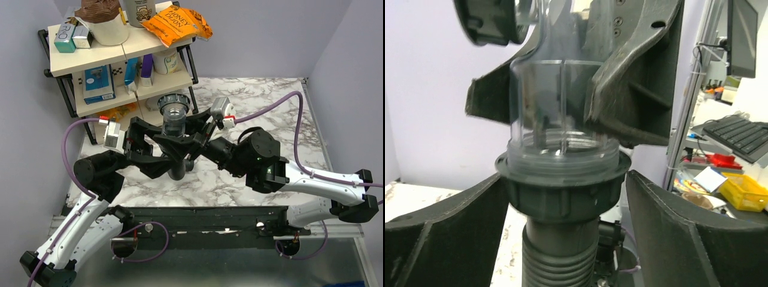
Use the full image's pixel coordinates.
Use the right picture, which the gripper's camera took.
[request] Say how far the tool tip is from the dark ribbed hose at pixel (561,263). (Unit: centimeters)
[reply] 5.4 cm
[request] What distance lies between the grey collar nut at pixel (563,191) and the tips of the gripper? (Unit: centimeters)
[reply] 5.5 cm
